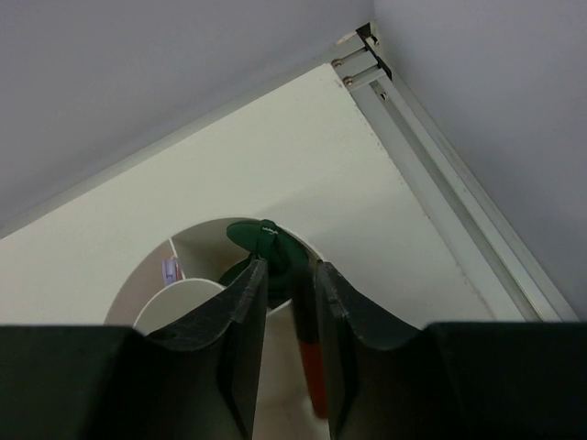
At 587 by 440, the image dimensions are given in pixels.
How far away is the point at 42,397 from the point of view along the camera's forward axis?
3.0 centimetres

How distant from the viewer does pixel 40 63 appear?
30.5 centimetres

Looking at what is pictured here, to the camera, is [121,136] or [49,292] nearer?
[49,292]

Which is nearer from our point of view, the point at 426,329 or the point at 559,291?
the point at 426,329

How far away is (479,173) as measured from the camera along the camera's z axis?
29.3 cm

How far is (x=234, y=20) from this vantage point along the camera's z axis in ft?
1.089

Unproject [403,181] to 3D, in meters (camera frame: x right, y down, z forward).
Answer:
(0.089, -0.029, 0.286)

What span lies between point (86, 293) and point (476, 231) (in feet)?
1.130

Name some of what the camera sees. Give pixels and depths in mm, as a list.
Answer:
- dark green disc (259, 235): 199 mm
- lilac stick (170, 268): 211 mm

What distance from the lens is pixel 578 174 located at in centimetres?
19.5

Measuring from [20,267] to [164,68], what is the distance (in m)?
0.258

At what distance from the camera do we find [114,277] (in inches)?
13.17

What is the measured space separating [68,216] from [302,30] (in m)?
0.315

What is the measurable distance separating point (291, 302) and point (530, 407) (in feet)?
0.496

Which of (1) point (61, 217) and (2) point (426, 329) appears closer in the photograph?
(2) point (426, 329)

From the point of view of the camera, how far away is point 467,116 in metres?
0.279

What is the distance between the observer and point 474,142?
11.16 inches

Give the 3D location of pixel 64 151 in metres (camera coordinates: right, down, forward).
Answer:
(-0.244, -0.073, 0.388)
